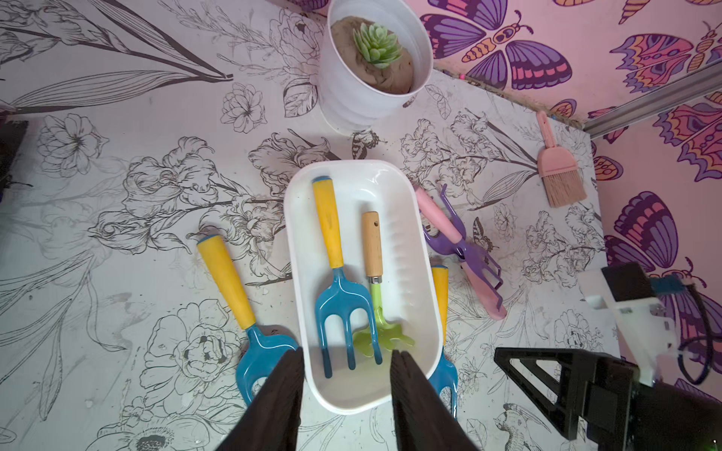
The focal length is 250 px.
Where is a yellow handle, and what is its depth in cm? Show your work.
Location: (211, 248)
Edge pixels: (207, 237), (251, 325)
Size in the image = sqrt((251 - 207)^2 + (325 - 237)^2) = 98 px
Actual size ≈ 10.0 cm
Depth = focal length * actual size / size in the image = 250 * 10.0 / 98 = 25.5 cm
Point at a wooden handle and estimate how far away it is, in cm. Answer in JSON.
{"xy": [369, 218], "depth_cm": 33.3}
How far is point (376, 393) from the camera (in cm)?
26.8
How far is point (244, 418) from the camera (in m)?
0.063
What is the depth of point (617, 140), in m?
0.552
